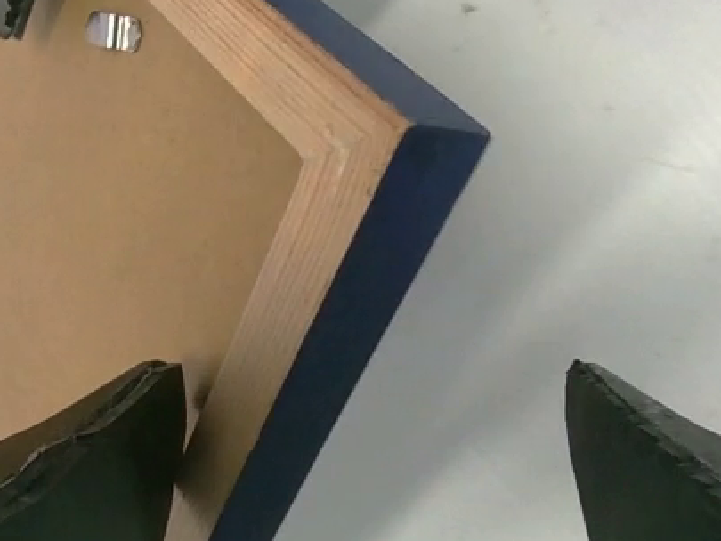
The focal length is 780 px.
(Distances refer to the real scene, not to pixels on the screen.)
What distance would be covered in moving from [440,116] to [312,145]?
2.0 cm

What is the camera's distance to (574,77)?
0.770ft

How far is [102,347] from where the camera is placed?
0.599ft

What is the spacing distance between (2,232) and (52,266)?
0.102ft

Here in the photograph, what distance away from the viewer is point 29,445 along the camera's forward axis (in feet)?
0.324

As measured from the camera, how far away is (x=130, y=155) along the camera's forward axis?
173 millimetres

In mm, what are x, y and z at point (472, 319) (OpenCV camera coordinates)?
(39, 17, 265)

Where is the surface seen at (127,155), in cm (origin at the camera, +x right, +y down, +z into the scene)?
(-5.2, -2.5, 17.4)

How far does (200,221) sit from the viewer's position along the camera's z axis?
15.6cm

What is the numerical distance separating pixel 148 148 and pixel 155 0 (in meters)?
0.033

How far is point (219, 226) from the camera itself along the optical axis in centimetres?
15.2

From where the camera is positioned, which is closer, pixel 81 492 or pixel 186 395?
pixel 81 492

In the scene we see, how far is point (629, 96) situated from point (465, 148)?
0.136m

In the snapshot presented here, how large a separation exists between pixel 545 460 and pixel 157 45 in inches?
6.94

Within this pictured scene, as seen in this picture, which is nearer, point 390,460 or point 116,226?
point 116,226

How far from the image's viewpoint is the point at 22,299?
0.699 feet

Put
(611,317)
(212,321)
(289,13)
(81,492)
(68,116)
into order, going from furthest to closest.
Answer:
(611,317) > (68,116) > (212,321) > (289,13) > (81,492)

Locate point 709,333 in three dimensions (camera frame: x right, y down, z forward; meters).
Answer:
(0.101, 0.018, 0.220)

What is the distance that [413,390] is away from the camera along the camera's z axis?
282 millimetres

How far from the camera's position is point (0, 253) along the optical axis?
0.222 metres

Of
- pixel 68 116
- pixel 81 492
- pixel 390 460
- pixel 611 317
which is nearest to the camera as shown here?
pixel 81 492

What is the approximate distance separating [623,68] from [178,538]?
0.580ft

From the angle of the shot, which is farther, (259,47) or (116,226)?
(116,226)
